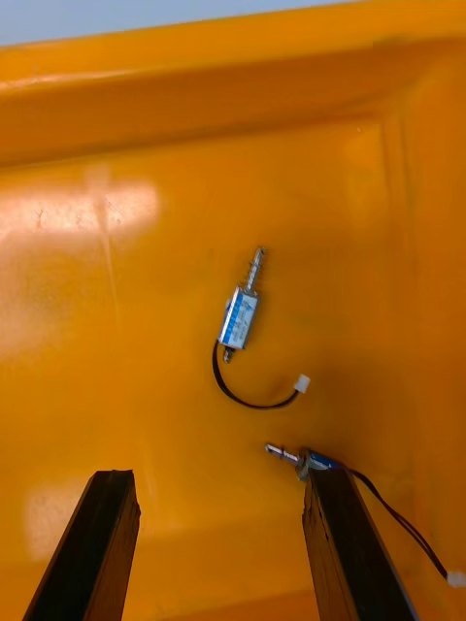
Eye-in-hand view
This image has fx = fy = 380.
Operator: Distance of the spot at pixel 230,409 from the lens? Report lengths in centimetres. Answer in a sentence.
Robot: The spot at pixel 230,409 has a depth from the camera of 21.2 centimeters.
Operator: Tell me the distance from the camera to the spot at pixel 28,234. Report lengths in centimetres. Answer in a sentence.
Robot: The z-distance from the camera to the spot at pixel 28,234 is 19.3 centimeters.
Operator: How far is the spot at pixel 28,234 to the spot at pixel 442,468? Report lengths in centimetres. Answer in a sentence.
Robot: Measured point to point, the spot at pixel 28,234 and the spot at pixel 442,468 are 24.6 centimeters apart.
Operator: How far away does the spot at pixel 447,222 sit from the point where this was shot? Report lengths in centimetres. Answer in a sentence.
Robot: The range from the camera to the spot at pixel 447,222 is 16.6 centimeters.
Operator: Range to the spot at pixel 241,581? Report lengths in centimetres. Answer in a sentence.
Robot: From where the picture was taken, the spot at pixel 241,581 is about 22.6 centimeters away.
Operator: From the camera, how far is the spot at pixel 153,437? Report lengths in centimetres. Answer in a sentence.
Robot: Measured from the camera, the spot at pixel 153,437 is 21.1 centimeters away.
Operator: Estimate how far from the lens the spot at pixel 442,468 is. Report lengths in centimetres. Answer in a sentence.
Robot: The picture puts the spot at pixel 442,468 at a depth of 19.7 centimeters.
